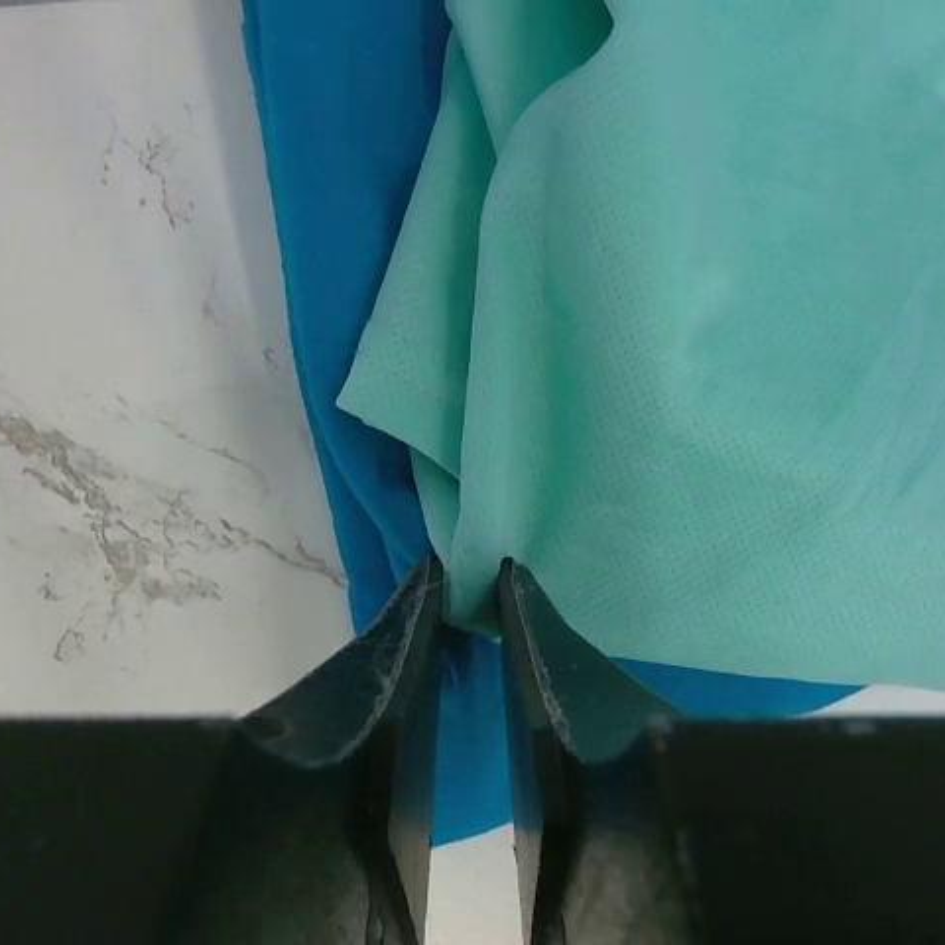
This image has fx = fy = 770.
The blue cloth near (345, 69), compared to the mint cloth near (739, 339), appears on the left side in the image.
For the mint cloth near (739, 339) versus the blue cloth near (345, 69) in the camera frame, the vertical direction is down.
